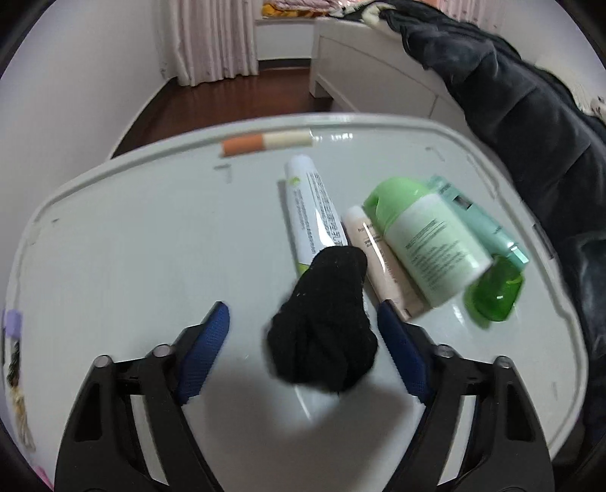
[request] How far away from the viewer does the point at (418, 233) sit in centimetres? Tell me briefly.
[reply] Estimated at 11.9 centimetres.
[request] Is the distance from the camera to the point at (330, 224) greater than the distance to the point at (256, 190)?
[reply] no
[request] depth of the point at (202, 117) relative to the point at (475, 231), how much more
I need it in centimetres. Tell me briefly.
[reply] 84.5 centimetres behind.
[request] How far away does the point at (324, 293) sit from the point where this was shot in centimetres? Tell me briefly.
[reply] Maybe 10.1 centimetres.
[request] How far away does the point at (202, 367) sit from the point where this was shot in centimetres? Tell me briefly.
[reply] Somewhere near 7.6 centimetres.
[request] What is the distance between the point at (418, 233) and the point at (324, 293), measured point to point in centimetres? Tell me briefly.
[reply] ~6.4 centimetres
